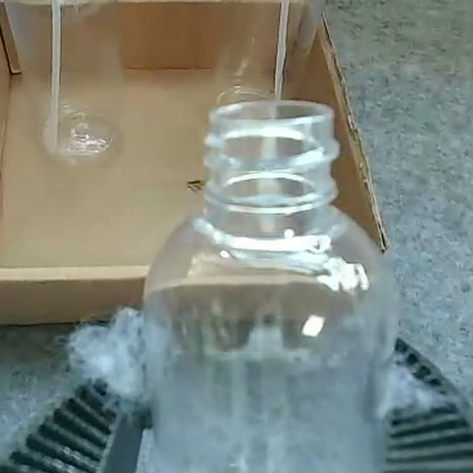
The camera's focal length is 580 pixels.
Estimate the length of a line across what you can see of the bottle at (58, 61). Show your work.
Real size ≈ 4.2 cm
Edges: (21, 64), (118, 57)
Size in the image = √((118 − 21)² + (64 − 57)²) = 97 px
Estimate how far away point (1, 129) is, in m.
0.281
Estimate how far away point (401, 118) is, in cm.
30.1
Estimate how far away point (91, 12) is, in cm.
21.9
